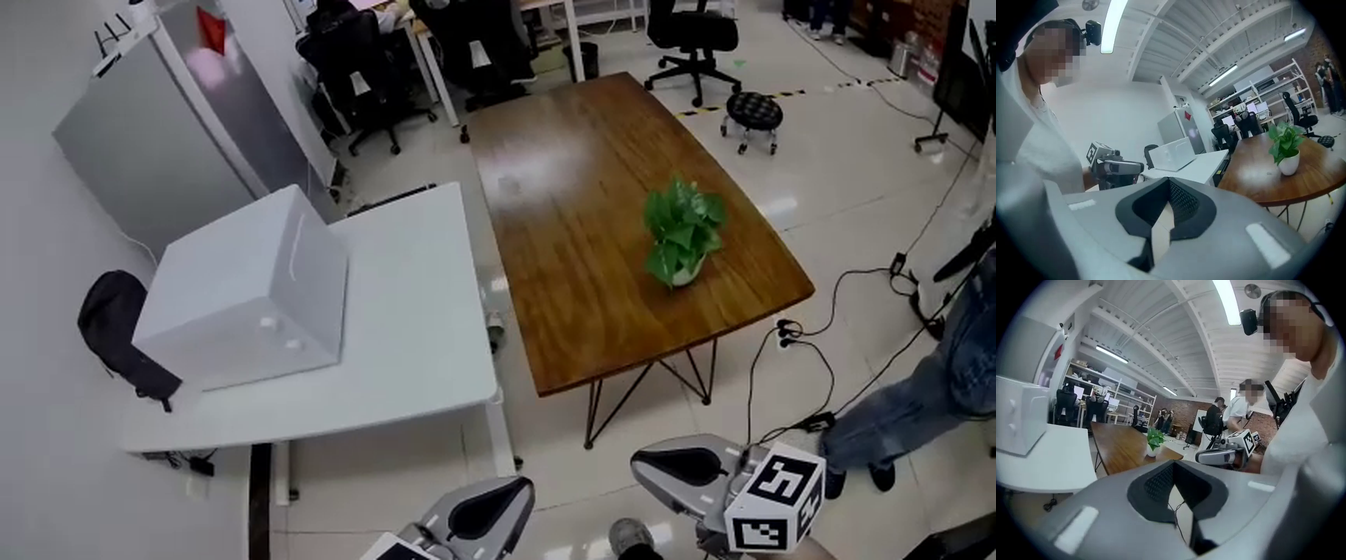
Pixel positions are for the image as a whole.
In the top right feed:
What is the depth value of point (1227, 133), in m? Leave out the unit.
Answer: 1.96
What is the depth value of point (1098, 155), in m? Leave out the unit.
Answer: 0.20
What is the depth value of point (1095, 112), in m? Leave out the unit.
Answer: 1.09
